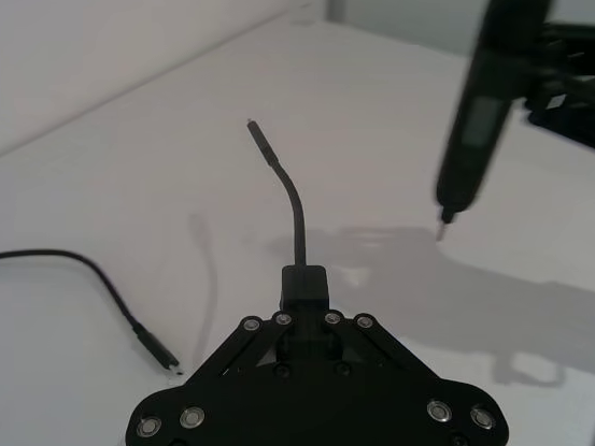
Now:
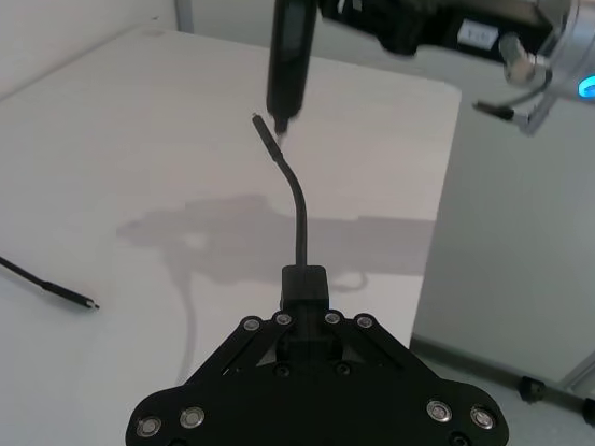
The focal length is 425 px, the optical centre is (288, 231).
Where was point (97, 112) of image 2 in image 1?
[234, 105]
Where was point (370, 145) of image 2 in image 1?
[548, 176]
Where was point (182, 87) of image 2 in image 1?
[325, 84]
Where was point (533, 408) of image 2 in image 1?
out of view
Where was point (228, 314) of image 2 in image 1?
hidden
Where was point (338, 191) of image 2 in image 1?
[499, 234]
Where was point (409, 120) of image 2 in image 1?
out of view
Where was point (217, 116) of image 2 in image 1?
[360, 121]
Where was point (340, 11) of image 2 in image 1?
moved
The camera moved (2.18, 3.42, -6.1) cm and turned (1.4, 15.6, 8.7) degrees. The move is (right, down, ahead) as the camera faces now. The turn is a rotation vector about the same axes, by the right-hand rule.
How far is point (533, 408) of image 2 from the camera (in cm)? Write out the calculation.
Same point in image 1: out of view, so can't triangulate
Depth by eye ≈ 108.8 cm
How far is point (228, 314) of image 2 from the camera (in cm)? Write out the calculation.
Same point in image 1: hidden, so can't triangulate
Depth by eye ≈ 32.0 cm
